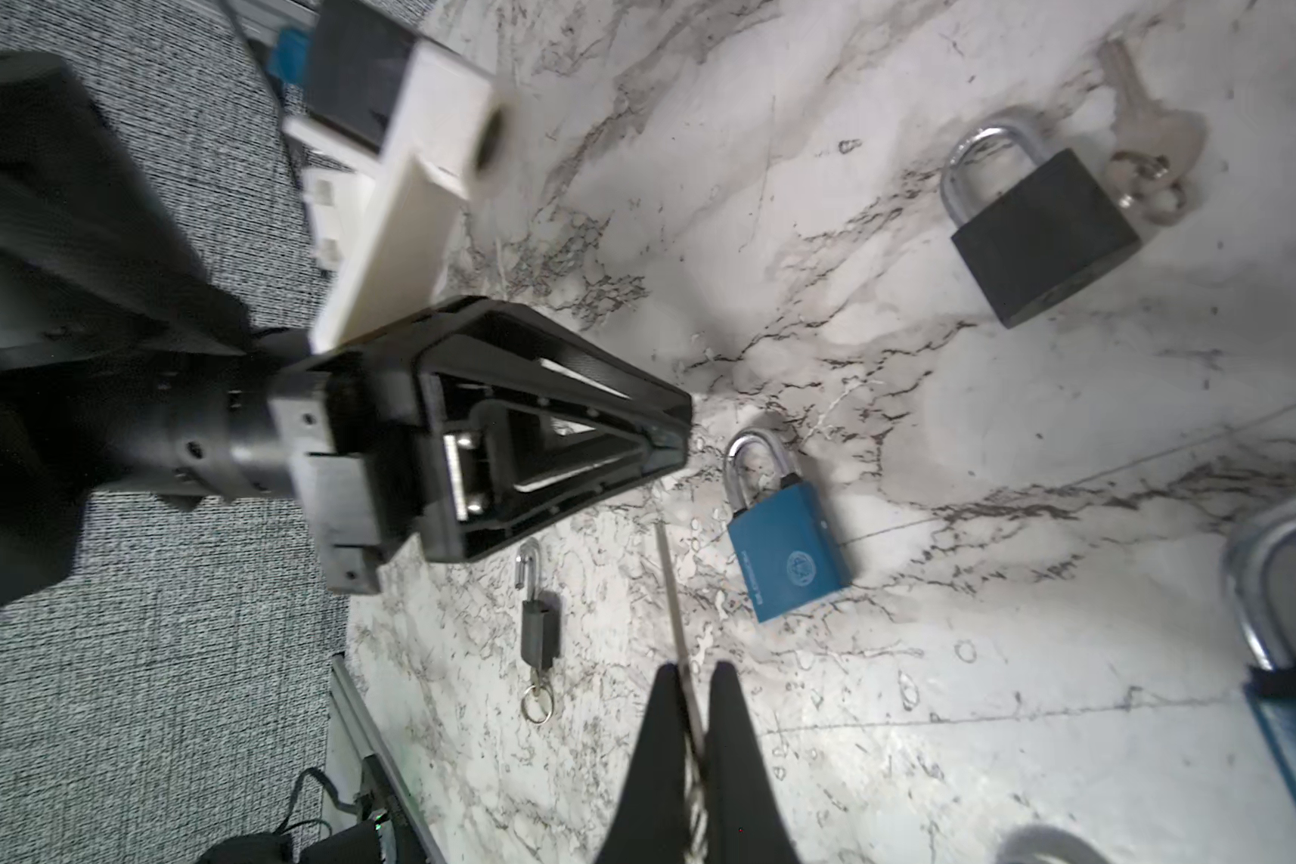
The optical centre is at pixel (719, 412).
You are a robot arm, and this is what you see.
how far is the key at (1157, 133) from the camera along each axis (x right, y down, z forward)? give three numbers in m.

0.106, -0.059, 0.118

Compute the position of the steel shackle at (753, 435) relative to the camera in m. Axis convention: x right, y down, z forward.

0.018, 0.011, 0.187

